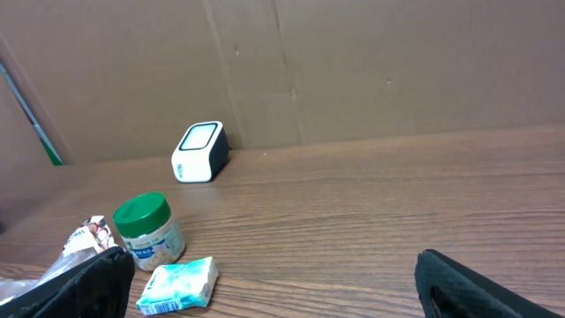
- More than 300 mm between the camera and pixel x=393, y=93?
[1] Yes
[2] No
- 1
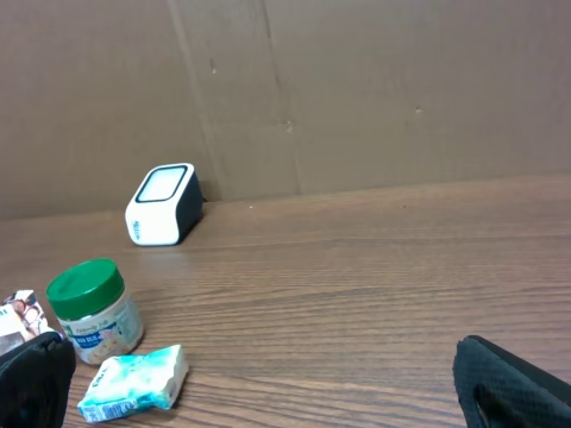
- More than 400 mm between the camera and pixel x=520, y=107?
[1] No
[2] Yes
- 2
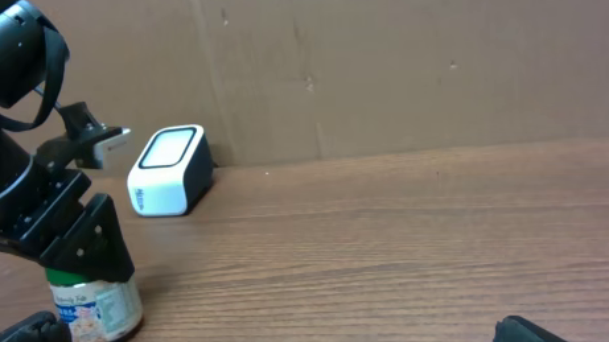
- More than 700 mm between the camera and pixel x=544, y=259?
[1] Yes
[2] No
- 2
